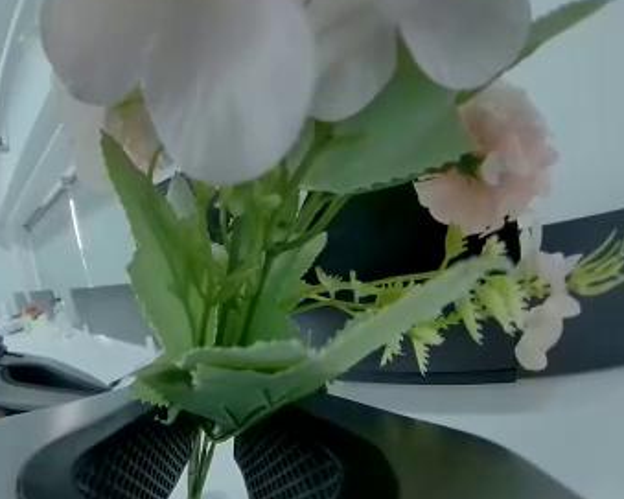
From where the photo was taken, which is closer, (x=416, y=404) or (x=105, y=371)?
(x=416, y=404)

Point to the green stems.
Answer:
(197,477)

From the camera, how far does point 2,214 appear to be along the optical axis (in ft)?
5.529

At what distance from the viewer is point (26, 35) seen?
0.472 metres

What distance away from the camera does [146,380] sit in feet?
0.206

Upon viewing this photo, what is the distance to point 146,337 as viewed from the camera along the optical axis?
0.786 metres

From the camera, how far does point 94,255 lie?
1.327 metres

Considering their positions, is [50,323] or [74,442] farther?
[50,323]

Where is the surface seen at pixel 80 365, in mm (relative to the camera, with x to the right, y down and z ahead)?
(-745, 419, 680)

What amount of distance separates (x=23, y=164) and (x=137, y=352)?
5.512 feet

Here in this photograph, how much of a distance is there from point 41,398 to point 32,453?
13.5 centimetres

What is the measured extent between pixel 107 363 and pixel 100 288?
1.057 ft

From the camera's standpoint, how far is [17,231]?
1921 mm

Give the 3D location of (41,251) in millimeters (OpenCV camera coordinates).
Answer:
(-2542, 49, 1827)

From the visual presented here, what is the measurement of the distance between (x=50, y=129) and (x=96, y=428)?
1765 millimetres

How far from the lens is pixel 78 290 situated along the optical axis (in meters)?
0.946

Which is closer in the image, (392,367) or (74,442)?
(74,442)

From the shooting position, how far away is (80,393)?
0.447 feet
